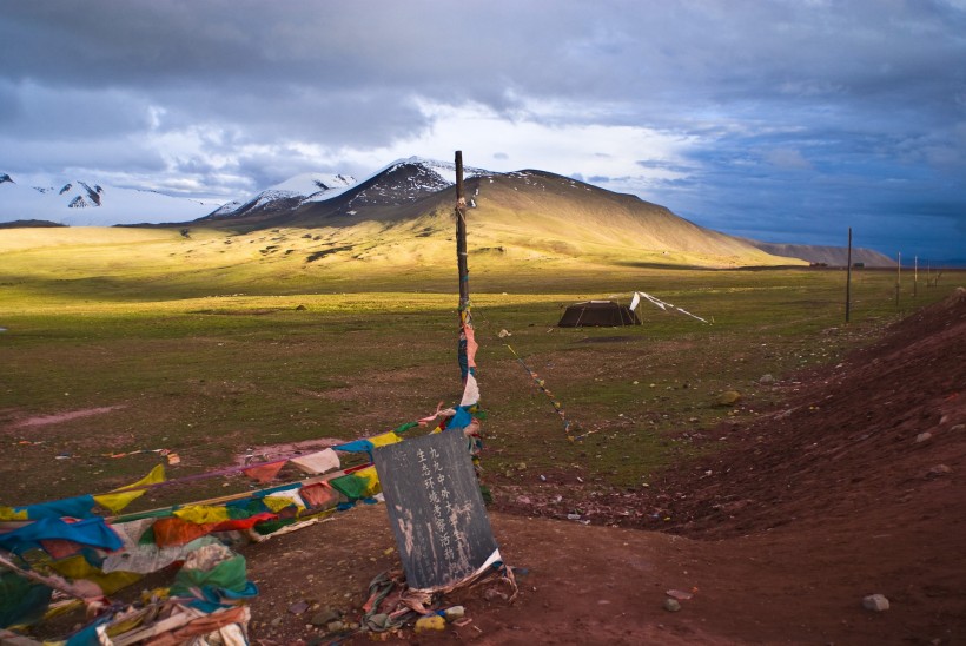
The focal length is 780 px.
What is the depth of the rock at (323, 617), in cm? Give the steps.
Endpoints: (310, 623), (339, 610)
Physical span ≈ 32.6 cm
Span in pixels = sqrt((339 - 310)^2 + (623 - 610)^2) = 32 px
Depth = focal length * physical span / span in pixels = 780 * 32.6 / 32 = 794.6 cm
